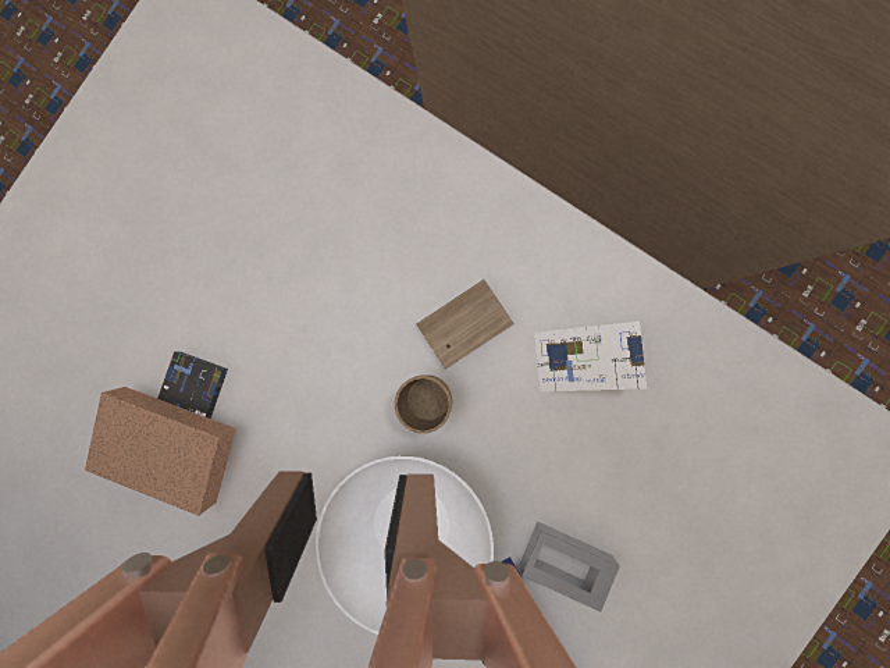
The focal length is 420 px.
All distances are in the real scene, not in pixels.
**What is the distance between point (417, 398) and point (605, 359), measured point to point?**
about 19.0 cm

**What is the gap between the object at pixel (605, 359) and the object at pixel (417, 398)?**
about 9.2 cm

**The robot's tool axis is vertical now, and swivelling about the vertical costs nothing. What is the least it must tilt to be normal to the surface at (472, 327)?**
about 0 deg

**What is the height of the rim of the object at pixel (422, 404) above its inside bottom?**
about 4.4 cm

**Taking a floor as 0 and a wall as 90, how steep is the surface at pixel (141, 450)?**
about 9 deg

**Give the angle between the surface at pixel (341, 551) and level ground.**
about 51 deg

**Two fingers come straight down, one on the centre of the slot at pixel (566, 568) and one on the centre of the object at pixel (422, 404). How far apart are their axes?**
about 20.9 cm

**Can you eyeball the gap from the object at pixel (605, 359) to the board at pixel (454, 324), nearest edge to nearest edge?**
about 2.3 cm

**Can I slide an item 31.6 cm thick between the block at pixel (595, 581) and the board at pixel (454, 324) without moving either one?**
no

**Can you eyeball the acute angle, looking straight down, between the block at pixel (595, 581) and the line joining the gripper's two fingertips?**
about 22 deg

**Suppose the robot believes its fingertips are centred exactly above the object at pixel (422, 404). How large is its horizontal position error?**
about 2.1 cm

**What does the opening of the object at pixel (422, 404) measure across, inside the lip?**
about 4.8 cm

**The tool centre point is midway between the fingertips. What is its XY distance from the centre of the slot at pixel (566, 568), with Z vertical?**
about 20.7 cm

